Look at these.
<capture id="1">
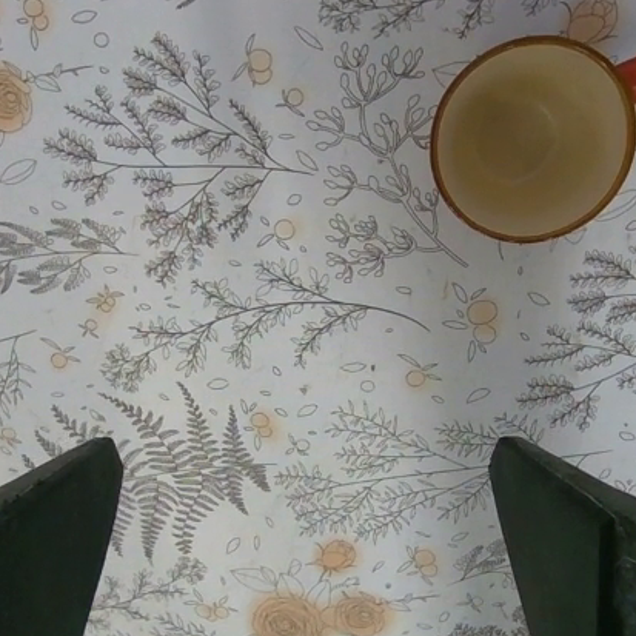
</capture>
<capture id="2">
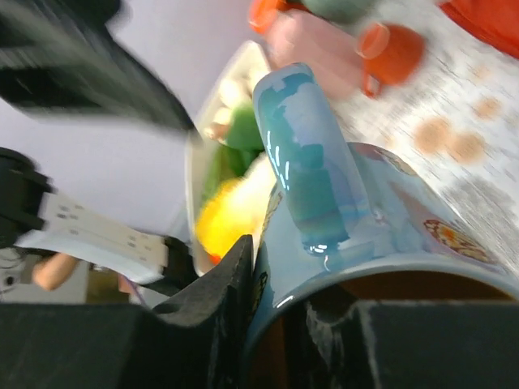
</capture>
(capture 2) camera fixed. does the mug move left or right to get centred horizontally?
Left.
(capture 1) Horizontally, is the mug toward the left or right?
Right.
